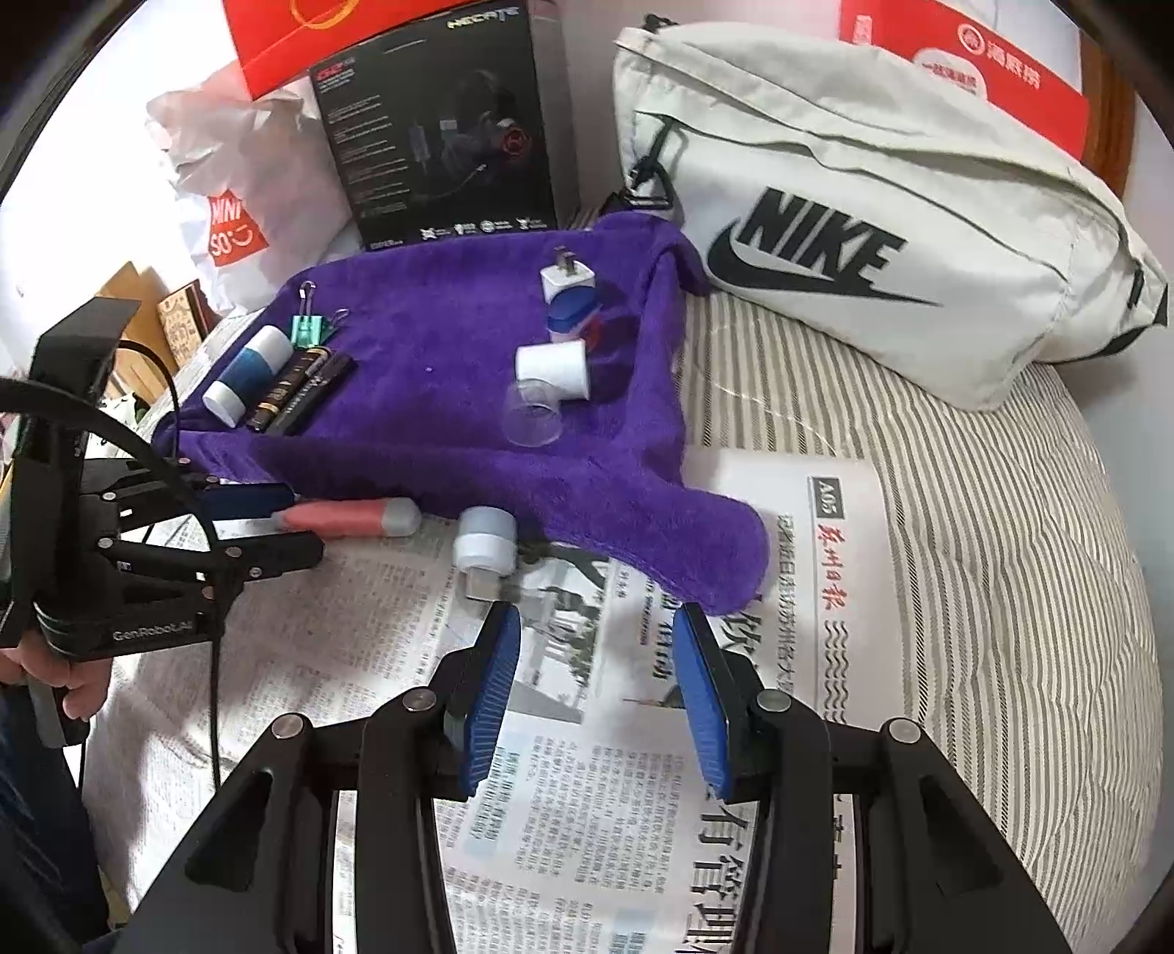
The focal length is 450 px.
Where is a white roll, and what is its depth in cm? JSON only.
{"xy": [560, 365], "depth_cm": 19.7}
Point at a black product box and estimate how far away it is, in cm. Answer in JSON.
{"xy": [478, 124], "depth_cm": 25.8}
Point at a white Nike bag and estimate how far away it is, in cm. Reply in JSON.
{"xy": [850, 190], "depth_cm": 16.4}
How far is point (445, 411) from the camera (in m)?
0.223
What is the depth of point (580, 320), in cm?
21.3
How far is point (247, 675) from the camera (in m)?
0.150
